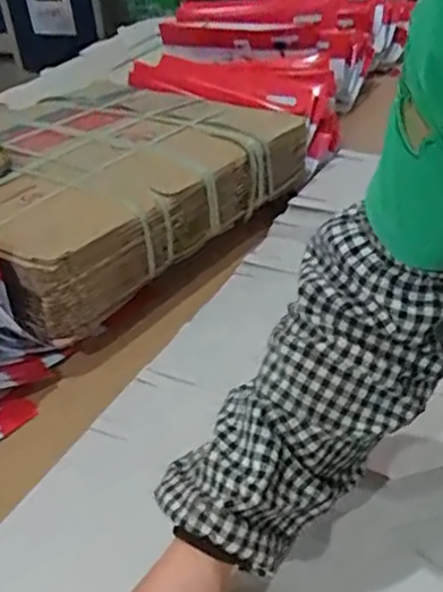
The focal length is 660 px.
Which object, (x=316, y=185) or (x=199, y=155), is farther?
(x=316, y=185)

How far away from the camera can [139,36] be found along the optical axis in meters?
1.763

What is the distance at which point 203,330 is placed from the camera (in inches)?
28.98

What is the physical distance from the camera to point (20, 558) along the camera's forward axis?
0.522 metres

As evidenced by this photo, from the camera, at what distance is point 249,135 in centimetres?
91.2

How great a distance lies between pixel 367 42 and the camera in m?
1.339

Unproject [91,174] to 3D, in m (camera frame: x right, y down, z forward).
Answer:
(-0.154, -0.143, 0.786)

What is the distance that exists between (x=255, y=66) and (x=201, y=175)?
0.489 meters

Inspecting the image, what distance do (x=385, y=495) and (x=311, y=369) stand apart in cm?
16.3

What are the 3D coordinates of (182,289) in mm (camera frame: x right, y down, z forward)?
(-49, -8, 836)

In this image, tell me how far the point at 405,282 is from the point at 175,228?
438mm

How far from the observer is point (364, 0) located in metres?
1.391

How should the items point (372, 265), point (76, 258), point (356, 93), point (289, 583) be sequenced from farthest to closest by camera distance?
1. point (356, 93)
2. point (76, 258)
3. point (289, 583)
4. point (372, 265)

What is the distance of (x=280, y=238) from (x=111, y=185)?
0.792 ft

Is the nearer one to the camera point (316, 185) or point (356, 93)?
point (316, 185)

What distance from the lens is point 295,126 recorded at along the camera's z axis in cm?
95.0

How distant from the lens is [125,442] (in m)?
0.617

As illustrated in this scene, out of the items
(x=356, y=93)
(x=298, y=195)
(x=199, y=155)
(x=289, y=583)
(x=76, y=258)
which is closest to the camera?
(x=289, y=583)

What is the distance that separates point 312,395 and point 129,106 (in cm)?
74.8

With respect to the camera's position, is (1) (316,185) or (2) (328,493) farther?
(1) (316,185)

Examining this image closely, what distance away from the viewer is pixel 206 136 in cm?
90.2

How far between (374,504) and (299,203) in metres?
0.552

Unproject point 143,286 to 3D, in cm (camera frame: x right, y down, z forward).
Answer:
(-9.0, -1.1, 76.4)
